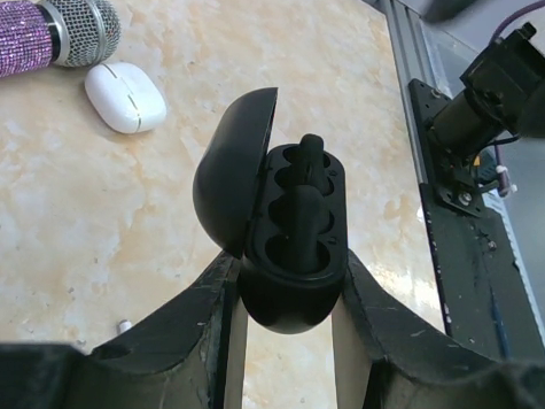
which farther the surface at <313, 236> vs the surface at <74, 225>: the surface at <74, 225>
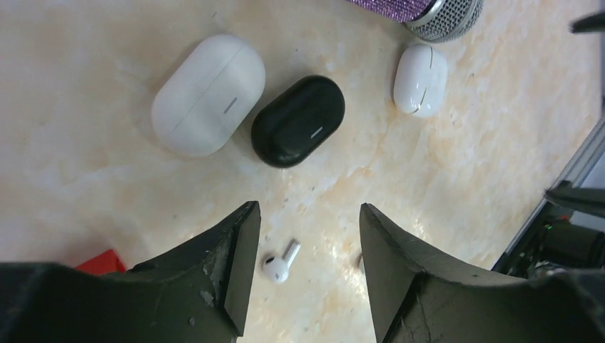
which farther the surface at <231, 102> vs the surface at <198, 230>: the surface at <198, 230>
